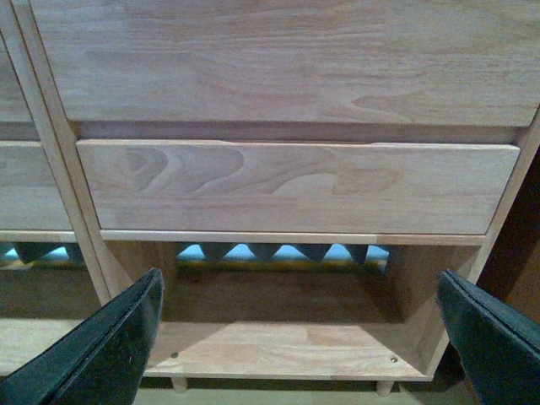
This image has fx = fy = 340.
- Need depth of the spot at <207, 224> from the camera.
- around 479 mm
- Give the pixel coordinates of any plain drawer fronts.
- <287, 186>
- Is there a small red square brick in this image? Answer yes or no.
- no
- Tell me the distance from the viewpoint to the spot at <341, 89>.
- around 373 mm
